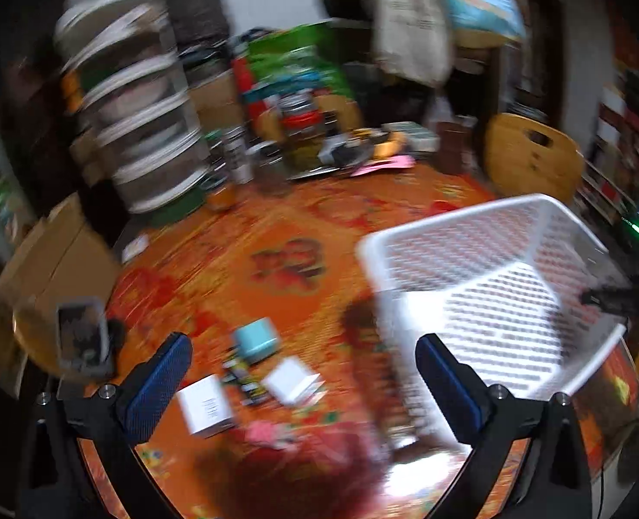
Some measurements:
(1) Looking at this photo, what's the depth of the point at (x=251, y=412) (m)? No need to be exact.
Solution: 0.26 m.
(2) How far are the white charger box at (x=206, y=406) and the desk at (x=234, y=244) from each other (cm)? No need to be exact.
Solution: Close to 31 cm.
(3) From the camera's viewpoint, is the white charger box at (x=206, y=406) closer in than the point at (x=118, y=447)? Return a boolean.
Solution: false
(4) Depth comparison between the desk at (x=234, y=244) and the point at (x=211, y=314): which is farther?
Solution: The desk at (x=234, y=244) lies farther out.
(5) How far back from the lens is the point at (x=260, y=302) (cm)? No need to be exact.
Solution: About 37 cm.
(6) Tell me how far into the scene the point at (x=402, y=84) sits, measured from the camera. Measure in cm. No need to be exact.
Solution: That's 89 cm.
